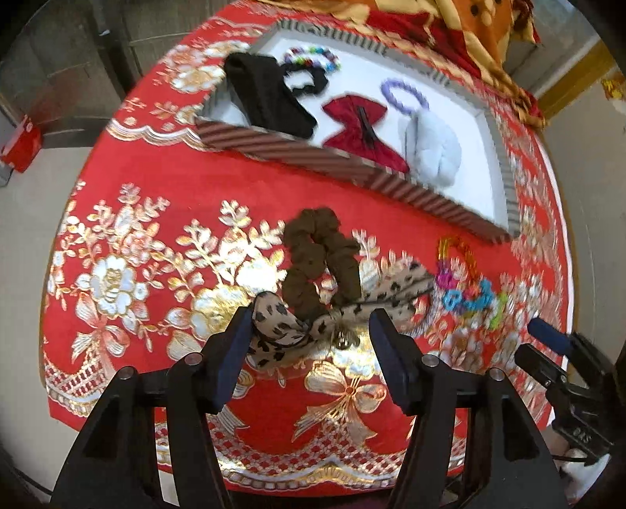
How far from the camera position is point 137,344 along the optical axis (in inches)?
5.53

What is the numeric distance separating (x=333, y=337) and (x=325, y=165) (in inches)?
5.04

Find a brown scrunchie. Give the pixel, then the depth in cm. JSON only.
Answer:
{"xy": [317, 262], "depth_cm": 15.8}

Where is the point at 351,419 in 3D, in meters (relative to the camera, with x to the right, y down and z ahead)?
(0.031, 0.129, 0.158)

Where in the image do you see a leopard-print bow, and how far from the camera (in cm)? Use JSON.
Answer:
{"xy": [282, 333], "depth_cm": 13.0}

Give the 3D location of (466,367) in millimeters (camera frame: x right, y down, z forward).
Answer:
(151, 111, 185)

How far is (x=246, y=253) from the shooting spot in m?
0.172

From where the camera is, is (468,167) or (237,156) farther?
(468,167)

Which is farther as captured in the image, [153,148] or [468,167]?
[468,167]

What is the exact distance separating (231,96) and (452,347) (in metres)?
0.319

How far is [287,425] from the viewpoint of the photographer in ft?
0.487

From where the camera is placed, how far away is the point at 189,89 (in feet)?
0.641

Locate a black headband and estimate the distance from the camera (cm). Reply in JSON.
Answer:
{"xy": [270, 97], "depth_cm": 16.3}

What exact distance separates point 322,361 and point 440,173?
18.5cm

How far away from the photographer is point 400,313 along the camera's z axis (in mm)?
161

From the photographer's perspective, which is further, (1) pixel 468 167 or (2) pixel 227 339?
(1) pixel 468 167

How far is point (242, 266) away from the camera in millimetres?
169

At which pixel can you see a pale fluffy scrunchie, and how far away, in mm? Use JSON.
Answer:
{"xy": [431, 152], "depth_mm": 184}

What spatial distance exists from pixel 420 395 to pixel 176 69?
1.181 ft

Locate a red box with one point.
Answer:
(20, 144)

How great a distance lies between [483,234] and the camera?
207 mm

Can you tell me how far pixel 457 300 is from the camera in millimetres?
194

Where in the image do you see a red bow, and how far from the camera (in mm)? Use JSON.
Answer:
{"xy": [361, 124], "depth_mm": 194}
